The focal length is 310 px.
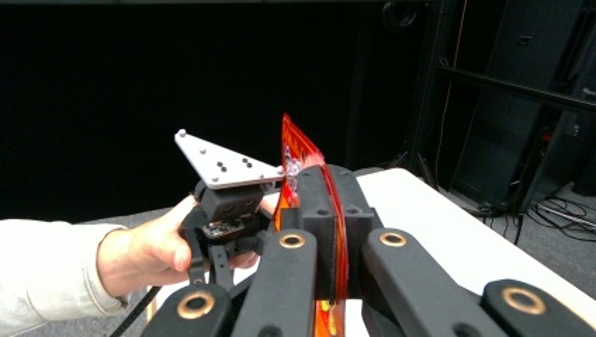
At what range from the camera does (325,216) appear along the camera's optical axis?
7.8cm

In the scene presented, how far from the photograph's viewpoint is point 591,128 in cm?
148.1

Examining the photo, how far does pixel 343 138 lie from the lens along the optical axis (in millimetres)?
1586

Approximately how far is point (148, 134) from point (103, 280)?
3.430 ft

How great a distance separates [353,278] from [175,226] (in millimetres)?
211

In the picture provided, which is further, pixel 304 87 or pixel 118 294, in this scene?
pixel 304 87

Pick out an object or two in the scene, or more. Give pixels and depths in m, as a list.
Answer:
- bag [340,238]: 0.077 m

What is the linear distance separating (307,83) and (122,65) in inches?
28.49

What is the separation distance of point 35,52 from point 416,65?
1.55m

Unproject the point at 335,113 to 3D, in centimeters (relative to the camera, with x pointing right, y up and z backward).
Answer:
(18.8, 27.8, -149.6)

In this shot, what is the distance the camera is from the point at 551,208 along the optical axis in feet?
5.58

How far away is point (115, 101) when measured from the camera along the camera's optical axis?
1.11 meters

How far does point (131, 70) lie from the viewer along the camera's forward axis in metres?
1.08

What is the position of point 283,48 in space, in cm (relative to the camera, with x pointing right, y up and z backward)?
(-5.6, 50.0, -125.4)

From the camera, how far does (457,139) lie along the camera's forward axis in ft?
5.34

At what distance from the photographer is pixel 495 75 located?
1449 mm

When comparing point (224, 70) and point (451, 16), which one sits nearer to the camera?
point (224, 70)

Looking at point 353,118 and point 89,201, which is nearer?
point 89,201
